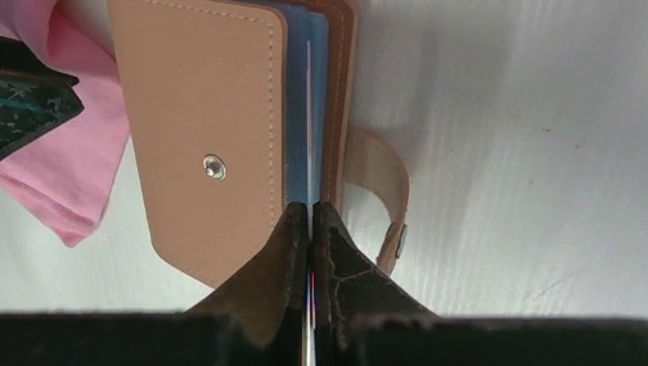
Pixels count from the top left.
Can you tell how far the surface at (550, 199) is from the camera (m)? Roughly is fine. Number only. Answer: 0.16
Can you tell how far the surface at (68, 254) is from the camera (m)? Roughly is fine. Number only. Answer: 0.29
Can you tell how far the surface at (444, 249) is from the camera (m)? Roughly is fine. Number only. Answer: 0.19
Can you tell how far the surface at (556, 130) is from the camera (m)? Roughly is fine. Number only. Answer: 0.15
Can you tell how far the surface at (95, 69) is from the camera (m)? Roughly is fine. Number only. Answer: 0.20
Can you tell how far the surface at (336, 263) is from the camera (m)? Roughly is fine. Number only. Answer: 0.10
